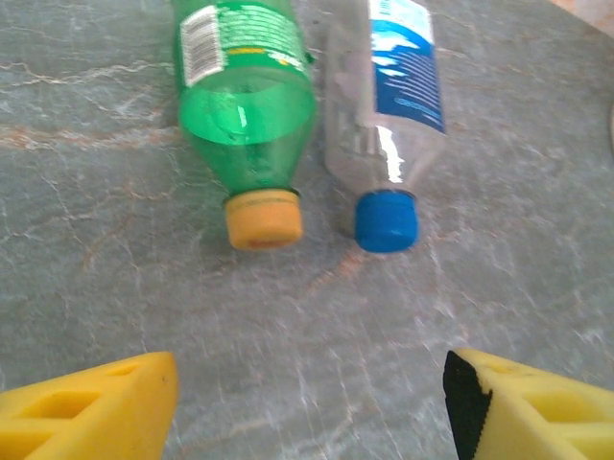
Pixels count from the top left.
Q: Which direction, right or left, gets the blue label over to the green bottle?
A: Left
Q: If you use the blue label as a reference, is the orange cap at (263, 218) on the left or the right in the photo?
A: Left
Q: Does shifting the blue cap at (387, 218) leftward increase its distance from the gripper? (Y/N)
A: N
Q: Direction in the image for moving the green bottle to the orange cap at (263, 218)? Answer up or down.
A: Down
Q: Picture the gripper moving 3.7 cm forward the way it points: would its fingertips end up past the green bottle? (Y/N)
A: N
